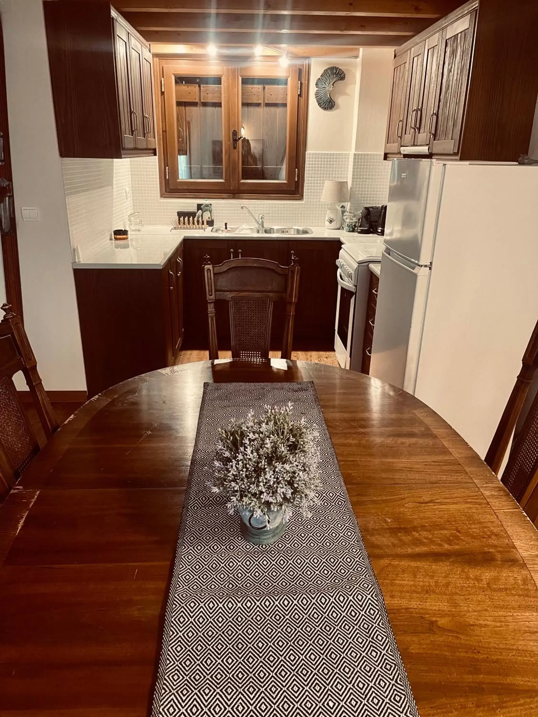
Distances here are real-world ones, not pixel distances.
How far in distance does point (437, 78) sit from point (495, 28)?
441 millimetres

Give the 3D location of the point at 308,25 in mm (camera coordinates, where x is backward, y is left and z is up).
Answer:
(-3445, -263, 2196)

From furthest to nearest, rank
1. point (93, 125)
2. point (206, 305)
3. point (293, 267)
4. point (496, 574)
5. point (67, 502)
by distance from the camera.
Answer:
point (206, 305), point (93, 125), point (293, 267), point (67, 502), point (496, 574)

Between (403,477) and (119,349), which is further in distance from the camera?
(119,349)

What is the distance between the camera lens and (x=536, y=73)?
244 cm

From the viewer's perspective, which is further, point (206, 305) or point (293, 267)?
point (206, 305)

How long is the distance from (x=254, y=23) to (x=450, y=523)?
11.1 ft

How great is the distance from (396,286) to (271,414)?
182 centimetres

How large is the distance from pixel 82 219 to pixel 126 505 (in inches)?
106

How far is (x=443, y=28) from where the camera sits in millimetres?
2729

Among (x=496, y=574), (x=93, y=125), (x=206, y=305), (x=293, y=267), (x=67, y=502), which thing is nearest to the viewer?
(x=496, y=574)

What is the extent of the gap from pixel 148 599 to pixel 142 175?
175 inches

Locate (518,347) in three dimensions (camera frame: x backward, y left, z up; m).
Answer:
(-2.46, -1.18, 0.05)

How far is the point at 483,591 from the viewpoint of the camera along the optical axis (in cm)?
94

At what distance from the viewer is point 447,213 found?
2258 millimetres

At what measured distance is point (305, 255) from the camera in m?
4.33

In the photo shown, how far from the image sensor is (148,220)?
4871mm

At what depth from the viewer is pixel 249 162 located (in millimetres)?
4762

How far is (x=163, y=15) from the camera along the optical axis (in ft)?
11.0

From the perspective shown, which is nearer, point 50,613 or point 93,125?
point 50,613

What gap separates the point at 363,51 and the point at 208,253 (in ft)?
6.88

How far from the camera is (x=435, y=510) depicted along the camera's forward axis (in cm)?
116

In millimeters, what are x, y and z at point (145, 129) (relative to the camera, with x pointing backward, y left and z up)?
(-3754, 884, 1649)
